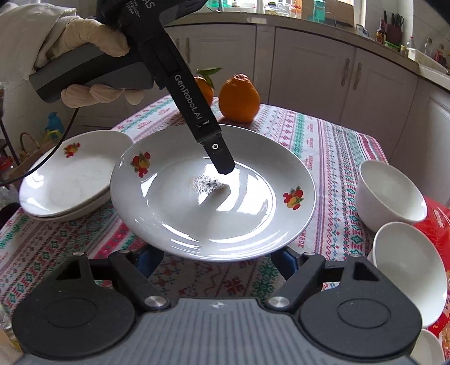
The real-world width of the small dark speckled stain at column 208, row 183 is close to 2.2cm.
